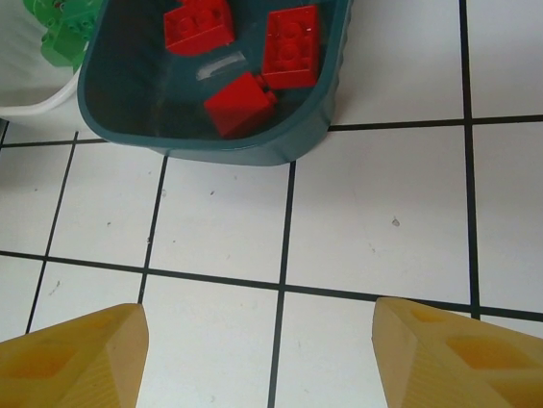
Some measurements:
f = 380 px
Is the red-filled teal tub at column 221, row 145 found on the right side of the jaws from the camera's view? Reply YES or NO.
NO

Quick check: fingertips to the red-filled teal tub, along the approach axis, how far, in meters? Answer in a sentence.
It's 0.109 m.

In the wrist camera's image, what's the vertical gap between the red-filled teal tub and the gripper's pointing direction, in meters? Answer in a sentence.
Shift 0.004 m up to line up.

